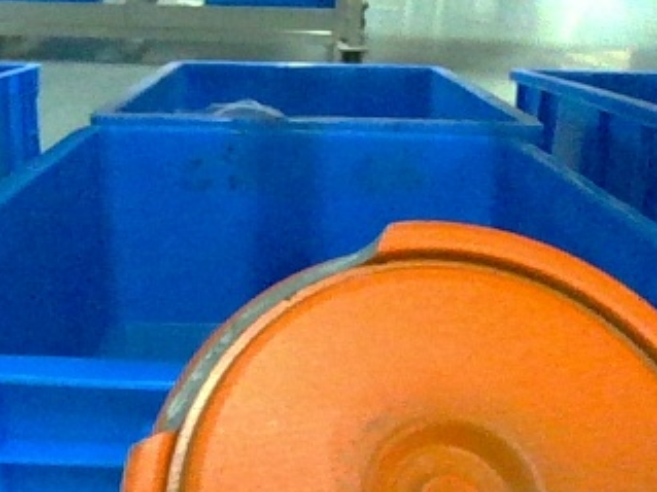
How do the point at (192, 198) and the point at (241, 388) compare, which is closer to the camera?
the point at (241, 388)
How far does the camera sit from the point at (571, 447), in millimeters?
64 mm
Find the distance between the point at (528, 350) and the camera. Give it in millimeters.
65 mm
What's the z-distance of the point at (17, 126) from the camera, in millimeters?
968 mm
